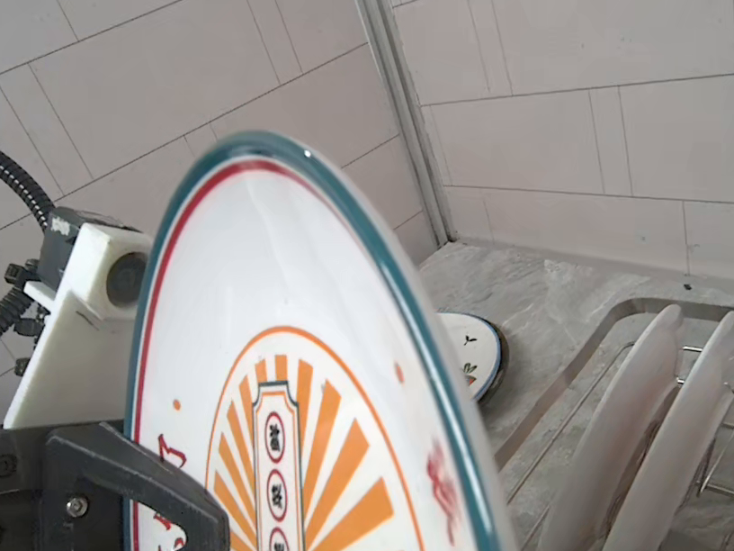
Comparing the spot at x=502, y=363 and the spot at x=149, y=137, the smaller distance from the camera belongs to the spot at x=502, y=363.
The range from the camera to the spot at x=630, y=125 is 675 millimeters.
Seen from the camera, the spot at x=526, y=201 lies at a depth of 850 millimeters.
From the spot at x=526, y=201 to the spot at x=502, y=363 it is 315 millimeters.
